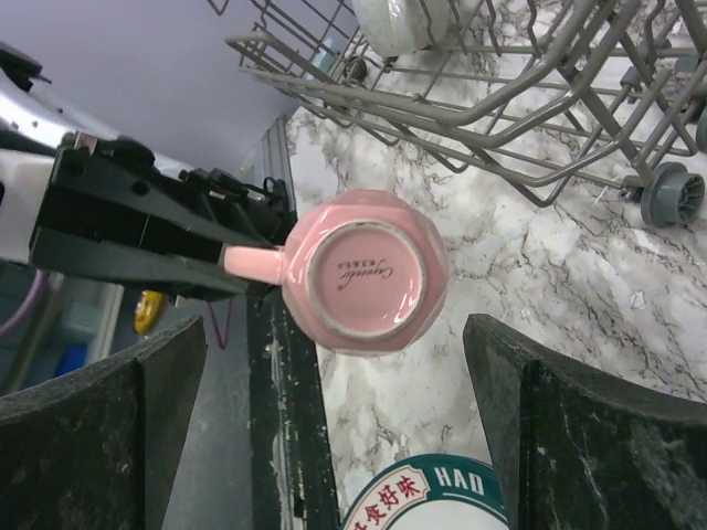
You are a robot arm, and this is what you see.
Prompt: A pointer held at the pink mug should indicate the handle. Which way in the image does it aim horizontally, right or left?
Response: left

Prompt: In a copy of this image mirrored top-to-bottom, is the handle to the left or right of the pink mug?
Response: left

